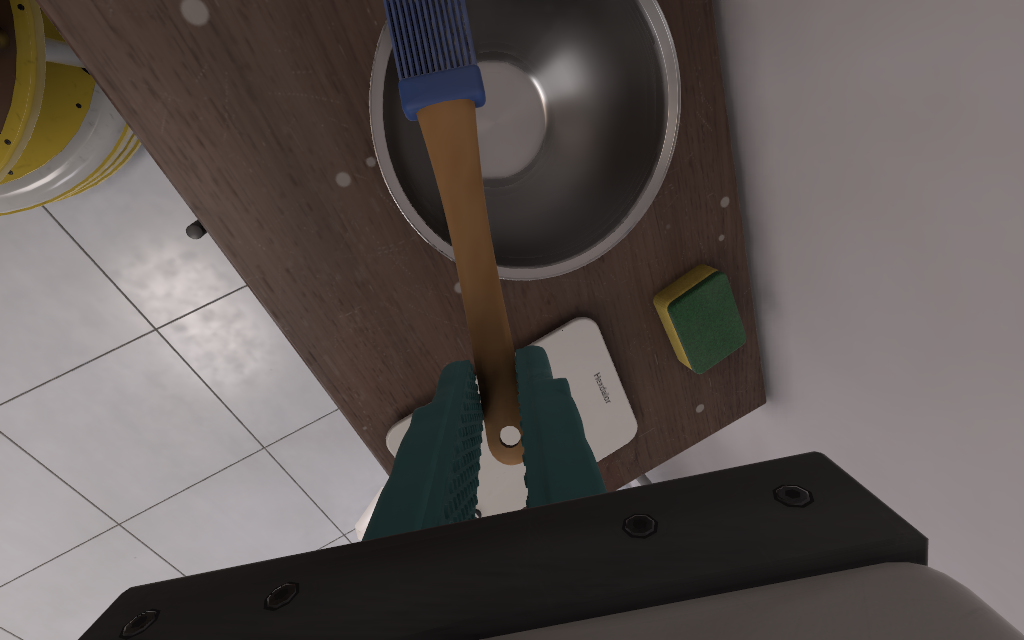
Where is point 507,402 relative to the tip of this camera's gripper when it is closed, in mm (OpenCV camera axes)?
(3, 7, -4)

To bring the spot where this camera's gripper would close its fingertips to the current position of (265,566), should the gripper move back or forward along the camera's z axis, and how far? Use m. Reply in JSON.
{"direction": "back", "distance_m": 0.112}

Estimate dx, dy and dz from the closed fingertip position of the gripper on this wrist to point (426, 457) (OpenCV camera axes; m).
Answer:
(-0.016, 0.009, -0.070)

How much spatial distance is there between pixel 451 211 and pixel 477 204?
11 millimetres

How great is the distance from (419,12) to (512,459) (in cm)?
19.3

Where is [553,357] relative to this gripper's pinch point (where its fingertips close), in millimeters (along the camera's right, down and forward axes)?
(43, 10, 250)

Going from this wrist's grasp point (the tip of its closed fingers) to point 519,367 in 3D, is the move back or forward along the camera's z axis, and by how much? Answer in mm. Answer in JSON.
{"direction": "back", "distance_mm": 23}

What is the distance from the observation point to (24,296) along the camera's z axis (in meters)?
0.968

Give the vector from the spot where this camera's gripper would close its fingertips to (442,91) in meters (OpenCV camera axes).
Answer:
(-0.024, -0.120, 0.015)

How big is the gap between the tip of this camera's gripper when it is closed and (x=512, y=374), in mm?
6

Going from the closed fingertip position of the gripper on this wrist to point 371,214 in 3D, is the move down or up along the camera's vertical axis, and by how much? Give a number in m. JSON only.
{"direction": "up", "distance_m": 0.103}

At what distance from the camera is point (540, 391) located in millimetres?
137

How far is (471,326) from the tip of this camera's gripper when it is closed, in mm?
24

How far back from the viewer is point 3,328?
97.8 centimetres

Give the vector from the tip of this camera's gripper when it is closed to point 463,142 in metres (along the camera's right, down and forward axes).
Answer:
(-0.015, -0.098, 0.012)

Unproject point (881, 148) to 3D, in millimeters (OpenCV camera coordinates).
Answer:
(245, -114, 312)

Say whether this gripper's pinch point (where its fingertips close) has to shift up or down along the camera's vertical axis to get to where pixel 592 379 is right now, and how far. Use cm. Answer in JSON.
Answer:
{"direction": "down", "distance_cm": 3.4}

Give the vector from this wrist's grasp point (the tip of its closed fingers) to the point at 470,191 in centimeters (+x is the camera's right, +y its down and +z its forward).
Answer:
(-1.2, -7.7, 0.9)

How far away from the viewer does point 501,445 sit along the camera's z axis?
17.8cm

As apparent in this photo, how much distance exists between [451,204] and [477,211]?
0.011m
